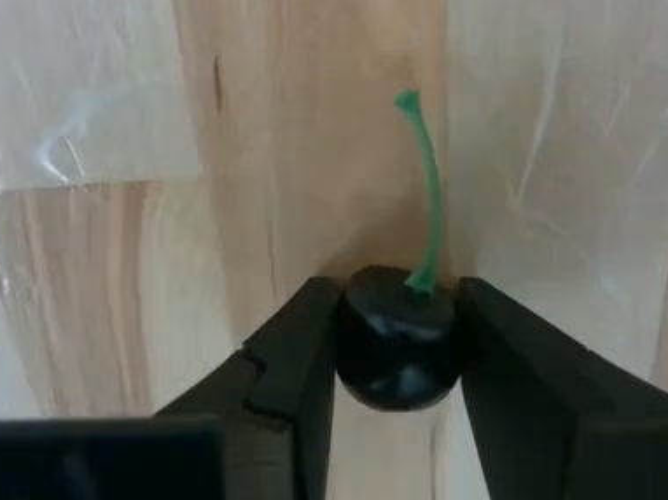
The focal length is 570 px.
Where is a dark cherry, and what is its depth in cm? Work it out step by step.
Pixel: (401, 355)
Opposite edges: (400, 270), (400, 409)
Span in pixels = 409 − 270 = 139 px
True span ≈ 2.4 cm
Depth = focal length × true span / span in pixels = 570 × 2.4 / 139 = 9.8 cm
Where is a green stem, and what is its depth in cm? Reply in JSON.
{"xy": [420, 284], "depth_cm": 10.2}
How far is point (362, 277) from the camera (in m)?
0.10
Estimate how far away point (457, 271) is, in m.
0.11
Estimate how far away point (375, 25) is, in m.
0.09
